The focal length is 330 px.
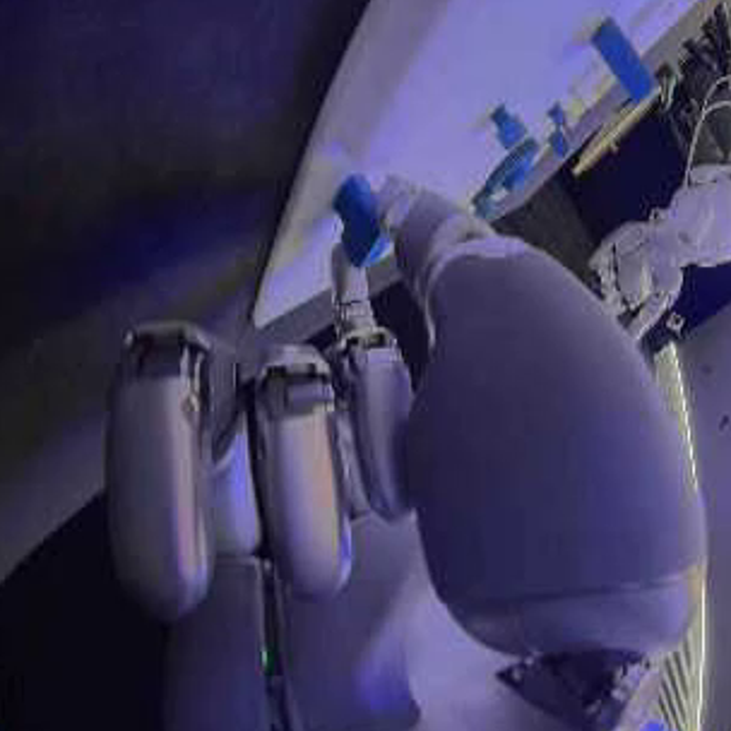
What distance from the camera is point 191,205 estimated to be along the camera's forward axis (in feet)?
0.274

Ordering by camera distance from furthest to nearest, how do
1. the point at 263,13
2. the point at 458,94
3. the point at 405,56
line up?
the point at 458,94
the point at 405,56
the point at 263,13

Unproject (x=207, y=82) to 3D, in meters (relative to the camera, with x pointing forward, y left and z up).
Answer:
(0.056, 0.037, 0.046)

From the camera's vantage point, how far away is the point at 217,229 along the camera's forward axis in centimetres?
10.0

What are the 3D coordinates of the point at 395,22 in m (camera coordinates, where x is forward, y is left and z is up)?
(0.061, -0.004, 0.067)

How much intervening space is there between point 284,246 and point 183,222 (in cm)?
5.0

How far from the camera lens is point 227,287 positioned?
13.6 cm

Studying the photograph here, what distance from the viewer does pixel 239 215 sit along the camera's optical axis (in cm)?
10.2

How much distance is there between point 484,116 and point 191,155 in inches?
5.18

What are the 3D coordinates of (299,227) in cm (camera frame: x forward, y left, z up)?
(12.5, 2.8, 4.3)

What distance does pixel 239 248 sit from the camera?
11.9 cm

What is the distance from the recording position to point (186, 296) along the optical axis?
0.119 metres

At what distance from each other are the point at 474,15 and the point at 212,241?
100mm

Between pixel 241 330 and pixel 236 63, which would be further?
pixel 241 330

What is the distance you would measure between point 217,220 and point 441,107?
8.6 centimetres

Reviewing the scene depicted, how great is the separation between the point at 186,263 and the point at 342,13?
8.0 cm

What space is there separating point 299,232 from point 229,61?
7.5cm

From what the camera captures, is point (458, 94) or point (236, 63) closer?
point (236, 63)

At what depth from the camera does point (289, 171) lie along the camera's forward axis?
101mm

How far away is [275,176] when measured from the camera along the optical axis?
0.098m

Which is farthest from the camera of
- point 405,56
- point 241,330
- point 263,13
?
point 241,330

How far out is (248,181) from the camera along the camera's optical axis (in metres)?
0.092

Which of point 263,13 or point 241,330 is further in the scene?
point 241,330
